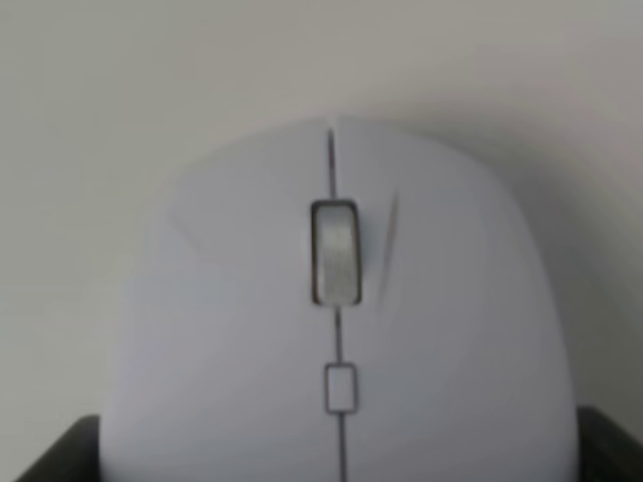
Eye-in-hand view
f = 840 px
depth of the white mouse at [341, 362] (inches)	3.7
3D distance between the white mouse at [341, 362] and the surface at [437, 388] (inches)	0.4
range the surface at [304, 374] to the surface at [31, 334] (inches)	2.5
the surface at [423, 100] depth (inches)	5.8
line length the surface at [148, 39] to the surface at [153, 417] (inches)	3.0
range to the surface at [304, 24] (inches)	5.9
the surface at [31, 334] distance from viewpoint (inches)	5.4
